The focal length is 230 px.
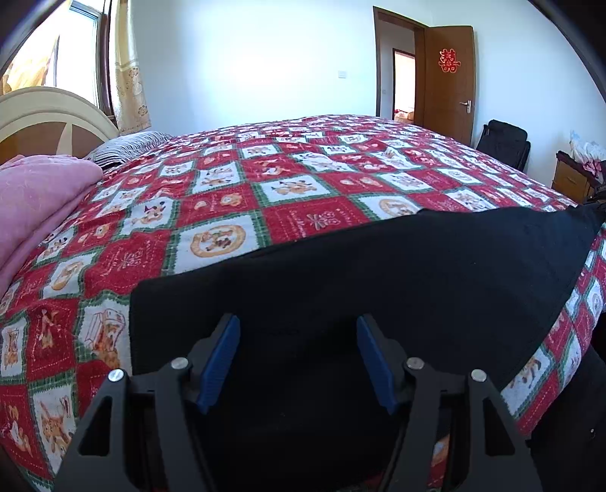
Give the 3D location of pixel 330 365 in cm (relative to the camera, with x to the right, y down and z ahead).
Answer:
(1.7, 5.2, 10.3)

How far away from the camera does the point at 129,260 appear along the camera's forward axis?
177 mm

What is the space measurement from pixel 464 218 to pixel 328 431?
0.218 meters

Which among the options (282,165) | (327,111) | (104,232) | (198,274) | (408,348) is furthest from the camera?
(327,111)

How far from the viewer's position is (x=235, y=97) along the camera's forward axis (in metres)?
1.756

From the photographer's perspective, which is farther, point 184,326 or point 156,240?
point 156,240

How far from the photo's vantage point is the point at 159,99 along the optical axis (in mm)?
1512

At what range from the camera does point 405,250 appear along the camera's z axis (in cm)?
14.8

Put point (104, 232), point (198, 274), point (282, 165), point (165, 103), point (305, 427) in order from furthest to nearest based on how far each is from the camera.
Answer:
point (165, 103), point (282, 165), point (104, 232), point (198, 274), point (305, 427)

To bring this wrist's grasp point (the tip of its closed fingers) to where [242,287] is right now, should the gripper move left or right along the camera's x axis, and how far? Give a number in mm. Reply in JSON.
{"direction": "left", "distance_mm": 28}

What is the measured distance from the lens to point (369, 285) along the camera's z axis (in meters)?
0.129

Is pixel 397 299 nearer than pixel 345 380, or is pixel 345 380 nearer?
pixel 345 380

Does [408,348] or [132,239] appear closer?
[408,348]

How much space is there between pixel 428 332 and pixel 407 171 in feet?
1.176

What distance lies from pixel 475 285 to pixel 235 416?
0.173 m

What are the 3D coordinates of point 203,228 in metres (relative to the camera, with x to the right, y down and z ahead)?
(-0.090, -0.029, 0.211)

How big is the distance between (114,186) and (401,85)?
195.35 inches

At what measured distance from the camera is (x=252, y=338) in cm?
10.9

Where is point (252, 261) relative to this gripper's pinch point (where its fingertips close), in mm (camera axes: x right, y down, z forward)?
(-25, -33, 3)

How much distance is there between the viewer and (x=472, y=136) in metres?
1.726

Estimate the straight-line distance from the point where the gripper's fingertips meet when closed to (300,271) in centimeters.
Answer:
2.7

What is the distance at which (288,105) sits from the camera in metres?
1.937

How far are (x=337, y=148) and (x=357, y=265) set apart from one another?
0.464 meters

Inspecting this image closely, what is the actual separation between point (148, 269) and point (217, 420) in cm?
13.8

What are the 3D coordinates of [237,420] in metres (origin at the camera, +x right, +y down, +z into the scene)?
(-0.027, 0.074, 0.085)

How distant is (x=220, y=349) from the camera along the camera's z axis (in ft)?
0.270

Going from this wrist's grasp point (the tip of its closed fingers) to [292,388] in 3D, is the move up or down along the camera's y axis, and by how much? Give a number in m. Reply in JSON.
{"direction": "down", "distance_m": 0.026}
